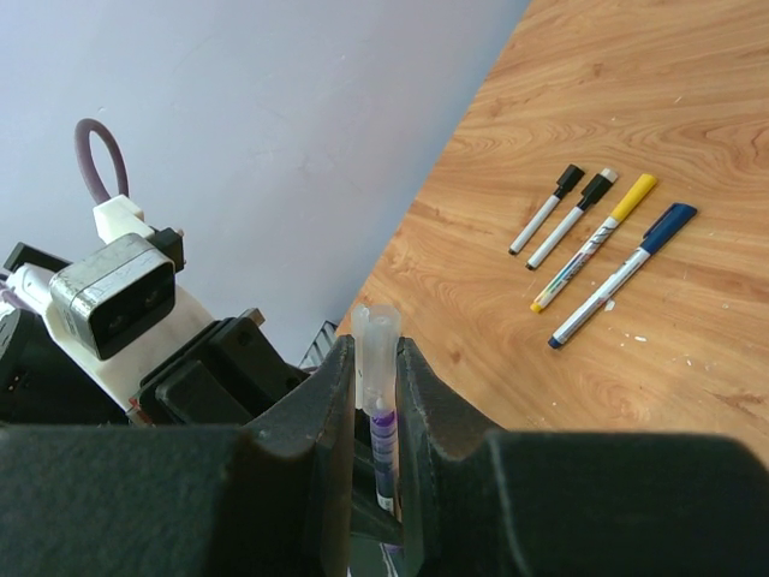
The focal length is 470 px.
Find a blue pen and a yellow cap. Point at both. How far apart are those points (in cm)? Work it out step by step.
Blue pen: pixel (679, 213), depth: about 32.6 cm
Yellow cap: pixel (644, 183), depth: about 36.6 cm
Difference across the image: about 3.0 cm
Depth difference = 36.6 - 32.6 = 4.0 cm
Distance = sqrt(difference across the image^2 + depth difference^2) = sqrt(3.0^2 + 4.0^2) = 5.0 cm
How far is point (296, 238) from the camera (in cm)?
81.1
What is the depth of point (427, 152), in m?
0.83
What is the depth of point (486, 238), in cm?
54.4
